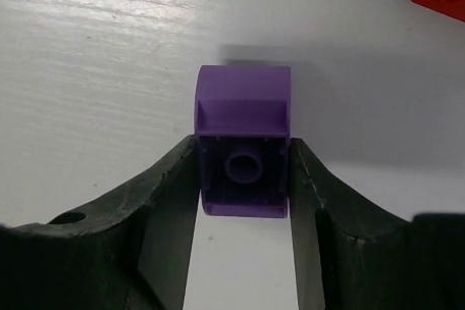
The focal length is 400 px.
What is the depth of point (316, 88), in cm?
15.5
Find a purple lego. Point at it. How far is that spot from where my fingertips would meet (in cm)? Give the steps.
Where the fingertips would meet: pixel (244, 145), depth: about 14.9 cm
Purple lego: pixel (243, 103), depth: about 13.2 cm
Ahead = object depth - fingertip depth = 13.2 - 14.9 = -1.7 cm
Right of the fingertips: about 0.0 cm
Down from the fingertips: about -1.6 cm
Straight-line distance = sqrt(ahead^2 + right^2 + down^2) = sqrt((-1.7)^2 + 0.0^2 + (-1.6)^2) = 2.3 cm
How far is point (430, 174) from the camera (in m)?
0.171
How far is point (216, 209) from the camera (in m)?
0.146
